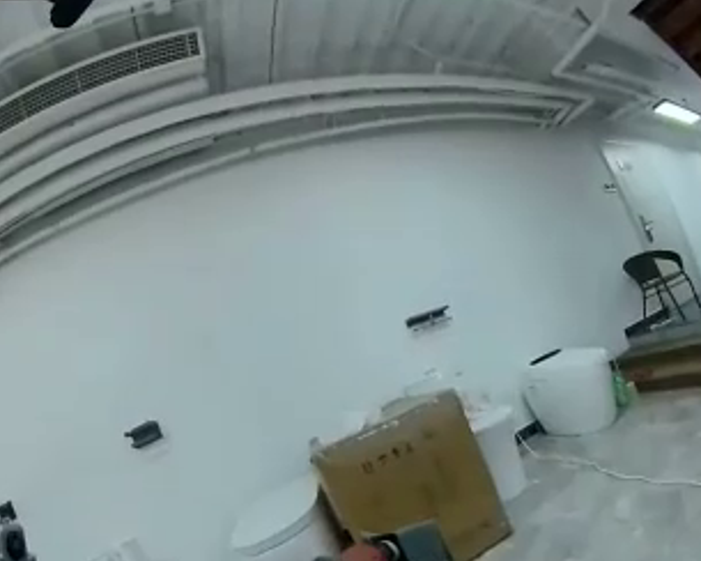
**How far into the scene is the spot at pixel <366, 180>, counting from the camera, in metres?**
Roughly 2.512 m

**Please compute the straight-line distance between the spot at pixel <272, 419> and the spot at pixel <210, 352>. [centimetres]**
Roughly 50.6 cm

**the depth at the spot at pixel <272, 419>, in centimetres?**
Roughly 184.0 cm

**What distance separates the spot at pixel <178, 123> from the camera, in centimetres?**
Roughly 200.0 cm

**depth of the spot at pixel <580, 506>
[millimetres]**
Roughly 918 mm

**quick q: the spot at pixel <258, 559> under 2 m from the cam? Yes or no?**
Yes

